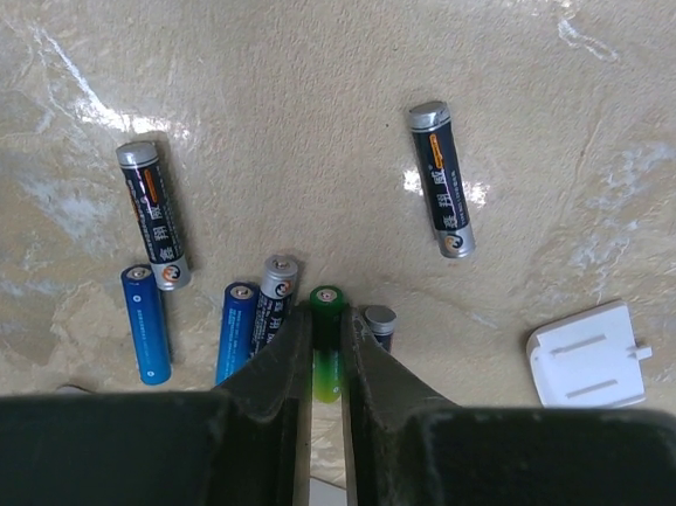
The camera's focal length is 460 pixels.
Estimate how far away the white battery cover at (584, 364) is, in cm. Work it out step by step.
True size ~ 3.9 cm
Edges: (533, 382), (643, 345)
Size in pixels = sqrt((643 - 533)**2 + (382 - 345)**2) = 116 px
Distance from the camera = focal length * true size / size in pixels = 460 * 3.9 / 116 = 15.5 cm
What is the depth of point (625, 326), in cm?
15.0
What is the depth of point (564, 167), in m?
0.124
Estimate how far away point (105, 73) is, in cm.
11.2
